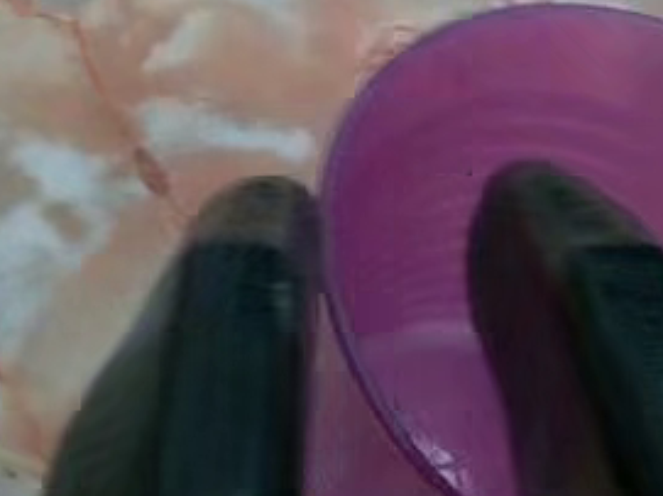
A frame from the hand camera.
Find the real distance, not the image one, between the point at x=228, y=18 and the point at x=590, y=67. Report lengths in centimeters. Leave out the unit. 11.5
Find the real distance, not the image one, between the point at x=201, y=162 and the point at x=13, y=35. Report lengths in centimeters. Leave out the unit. 5.4
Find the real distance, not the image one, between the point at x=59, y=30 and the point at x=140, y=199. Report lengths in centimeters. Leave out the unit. 4.8
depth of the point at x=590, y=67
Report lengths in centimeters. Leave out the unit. 13.1
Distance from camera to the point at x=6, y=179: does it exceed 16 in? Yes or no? no
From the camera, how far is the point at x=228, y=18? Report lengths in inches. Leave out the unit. 8.9
